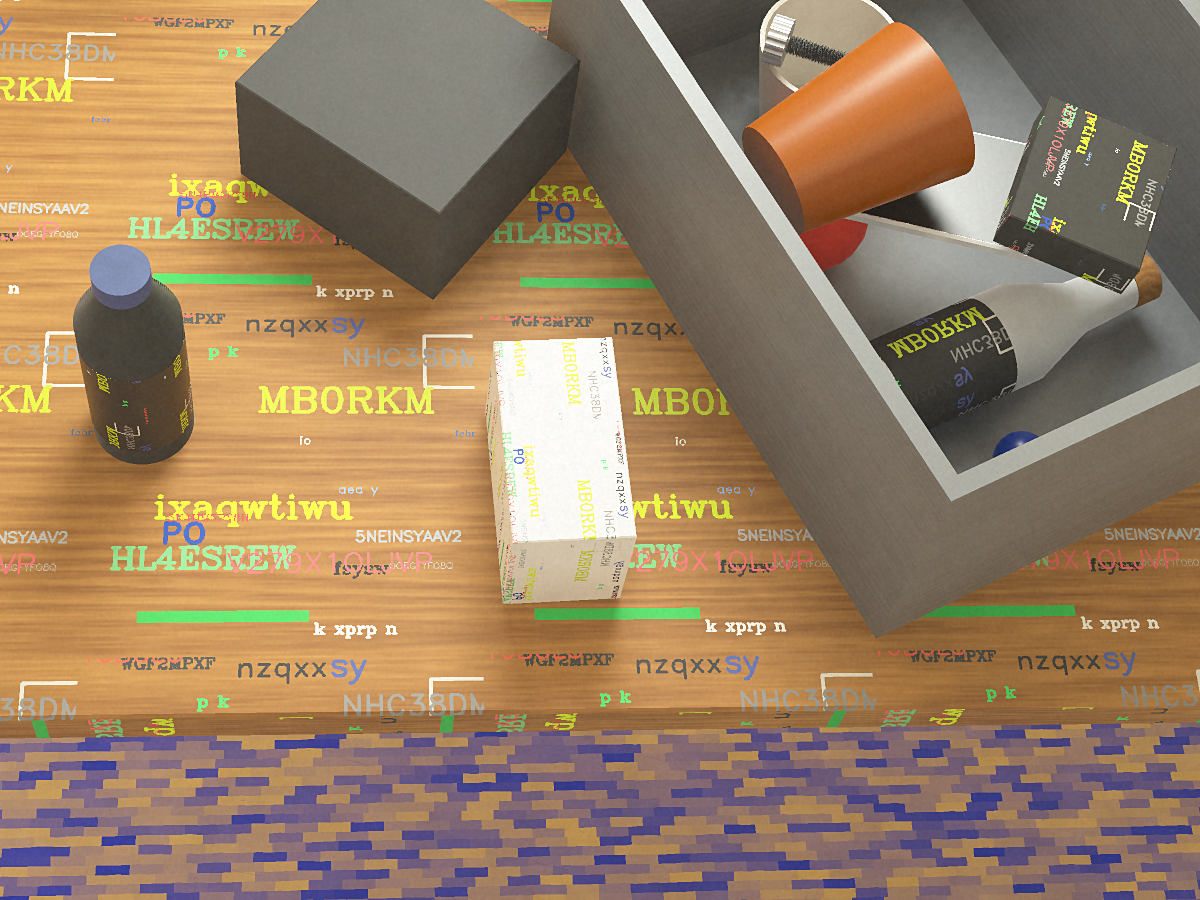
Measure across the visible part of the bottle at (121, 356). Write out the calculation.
Actual span ≈ 5.5 cm
Endpoints: (80, 364), (185, 344)
Span in the image = √((185 − 80)² + (364 − 344)²) = 107 px
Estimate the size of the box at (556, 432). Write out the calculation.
Actual span ≈ 14.1 cm
Endpoints: (548, 340), (572, 600)
Span in the image = √((572 − 548)² + (600 − 340)²) = 261 px
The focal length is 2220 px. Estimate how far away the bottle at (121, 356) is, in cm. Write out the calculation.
Distance from the camera = focal length × actual span / span in the image = 2220 × 5.5 / 107 = 114.1 cm
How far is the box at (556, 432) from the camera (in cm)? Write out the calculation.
Distance from the camera = focal length × actual span / span in the image = 2220 × 14.1 / 261 = 119.9 cm
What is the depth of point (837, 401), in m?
1.146
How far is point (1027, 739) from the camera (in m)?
2.125
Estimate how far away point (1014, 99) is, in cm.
140.5
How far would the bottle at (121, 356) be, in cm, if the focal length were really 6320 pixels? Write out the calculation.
Distance from the camera = focal length × actual span / span in the image = 6320 × 5.5 / 107 = 324.9 cm
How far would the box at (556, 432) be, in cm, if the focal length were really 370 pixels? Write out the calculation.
Distance from the camera = focal length × actual span / span in the image = 370 × 14.1 / 261 = 20.0 cm
